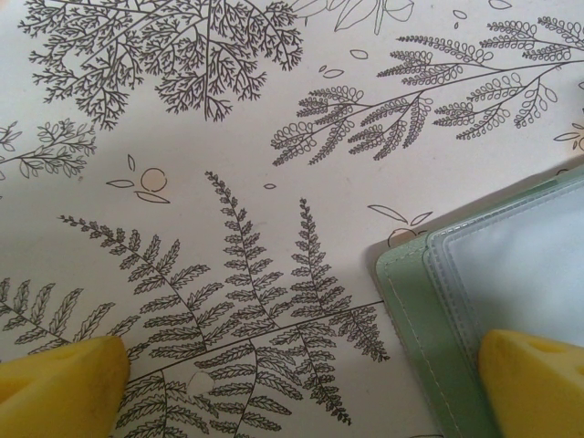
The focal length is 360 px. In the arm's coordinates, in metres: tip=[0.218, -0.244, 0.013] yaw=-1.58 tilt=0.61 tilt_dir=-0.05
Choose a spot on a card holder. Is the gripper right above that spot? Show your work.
Card holder: at (411, 292)
Going straight down, the gripper lands at: (301, 347)
Gap right in the image ≈ 0.030 m
Gap up in the image ≈ 0.014 m
Image right, in the arm's axes = (cos(yaw), sin(yaw)) = (cos(-1.58), sin(-1.58)) = (-0.009, -1.000)
Image up, in the arm's axes = (-sin(yaw), cos(yaw)) = (1.000, -0.009)
Move = gap right × image right + gap up × image up = 0.030 × (-0.009, -1.000) + 0.014 × (1.000, -0.009) = (0.014, -0.030) m
Target = tip + move = (0.218, -0.244) + (0.014, -0.030) = (0.232, -0.274) m
Distance to move = √(0.014² + (-0.030)²) = 0.033 m
Lined up (within 0.02 m)? 0.033 ≥ 0.02, so no
